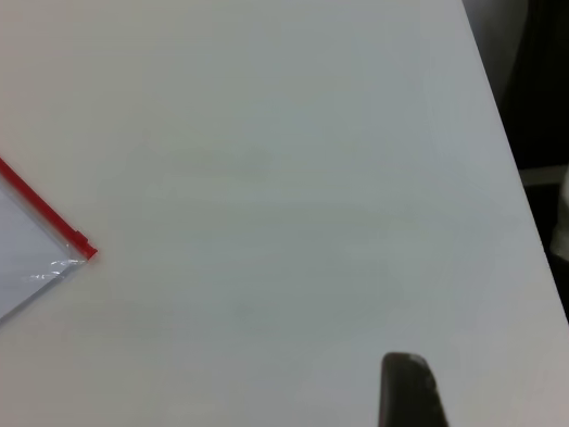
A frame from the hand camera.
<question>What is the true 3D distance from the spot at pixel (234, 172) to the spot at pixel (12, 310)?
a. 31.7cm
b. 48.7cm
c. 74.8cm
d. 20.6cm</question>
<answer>d.</answer>
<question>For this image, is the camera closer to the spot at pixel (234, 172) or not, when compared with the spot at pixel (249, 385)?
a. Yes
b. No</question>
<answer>b.</answer>
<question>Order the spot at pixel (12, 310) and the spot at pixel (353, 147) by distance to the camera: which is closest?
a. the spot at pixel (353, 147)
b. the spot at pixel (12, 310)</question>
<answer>b.</answer>
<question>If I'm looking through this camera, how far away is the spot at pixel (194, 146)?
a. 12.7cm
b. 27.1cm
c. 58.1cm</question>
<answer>c.</answer>
